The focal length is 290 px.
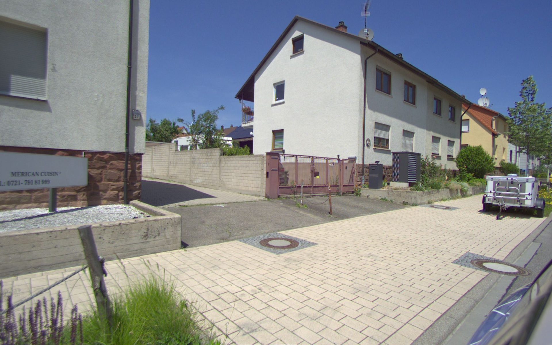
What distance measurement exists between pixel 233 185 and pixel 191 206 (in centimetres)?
427

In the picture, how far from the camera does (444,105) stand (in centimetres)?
2126

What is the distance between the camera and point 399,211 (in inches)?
386

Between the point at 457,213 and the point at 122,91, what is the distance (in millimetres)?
10981

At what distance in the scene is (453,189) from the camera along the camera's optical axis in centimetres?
1463

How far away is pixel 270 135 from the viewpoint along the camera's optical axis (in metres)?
18.8

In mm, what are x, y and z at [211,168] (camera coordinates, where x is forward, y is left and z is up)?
(13619, 2918, 25)

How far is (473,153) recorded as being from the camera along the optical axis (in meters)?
21.2

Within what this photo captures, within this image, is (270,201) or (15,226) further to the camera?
(270,201)

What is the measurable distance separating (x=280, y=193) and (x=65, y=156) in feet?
21.8

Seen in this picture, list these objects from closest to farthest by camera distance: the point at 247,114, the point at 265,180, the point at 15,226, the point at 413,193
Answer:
1. the point at 15,226
2. the point at 265,180
3. the point at 413,193
4. the point at 247,114

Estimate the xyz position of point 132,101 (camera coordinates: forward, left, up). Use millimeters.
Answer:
(7056, 3449, 1615)

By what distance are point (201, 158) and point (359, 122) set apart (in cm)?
802

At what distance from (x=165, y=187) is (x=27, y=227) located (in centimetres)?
917

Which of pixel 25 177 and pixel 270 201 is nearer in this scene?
pixel 25 177

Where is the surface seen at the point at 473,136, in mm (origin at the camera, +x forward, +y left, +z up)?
(32394, -22897, 3538)

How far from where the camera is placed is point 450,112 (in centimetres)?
2213

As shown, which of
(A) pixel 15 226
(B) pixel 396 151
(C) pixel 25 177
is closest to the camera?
(A) pixel 15 226

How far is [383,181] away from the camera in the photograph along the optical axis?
14268mm

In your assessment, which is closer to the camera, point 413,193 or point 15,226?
point 15,226

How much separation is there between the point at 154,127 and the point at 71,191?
2789 cm

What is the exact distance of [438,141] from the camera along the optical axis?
824 inches

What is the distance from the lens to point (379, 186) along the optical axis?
13.1m
